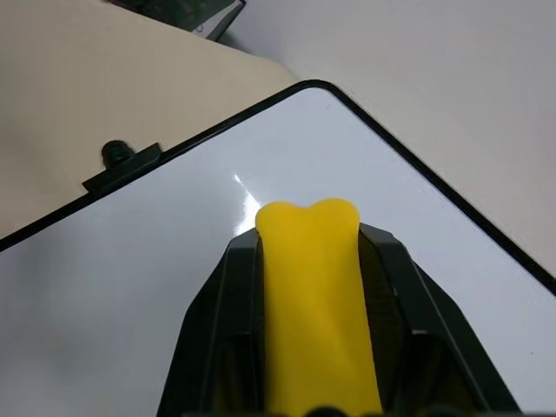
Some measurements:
<question>Measure how far point column 165, row 158 and the eraser at column 314, row 295 are from each other. In mm, please.</question>
<answer>about 84 mm</answer>
<question>Given point column 165, row 158 and the eraser at column 314, row 295, return the one farther from the camera.</question>
<answer>point column 165, row 158</answer>
<question>i need the depth for point column 370, row 233
In mm, please.</question>
<answer>about 93 mm</answer>
